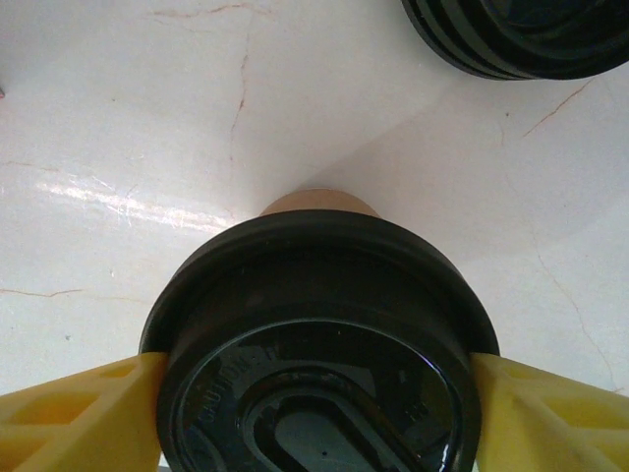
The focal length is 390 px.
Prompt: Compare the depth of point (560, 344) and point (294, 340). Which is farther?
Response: point (560, 344)

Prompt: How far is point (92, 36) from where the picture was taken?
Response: roughly 14.4 centimetres

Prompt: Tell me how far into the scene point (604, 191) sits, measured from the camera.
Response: roughly 17.8 centimetres

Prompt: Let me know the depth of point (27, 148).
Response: roughly 16.0 centimetres

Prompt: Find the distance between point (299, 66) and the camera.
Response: roughly 15.1 centimetres

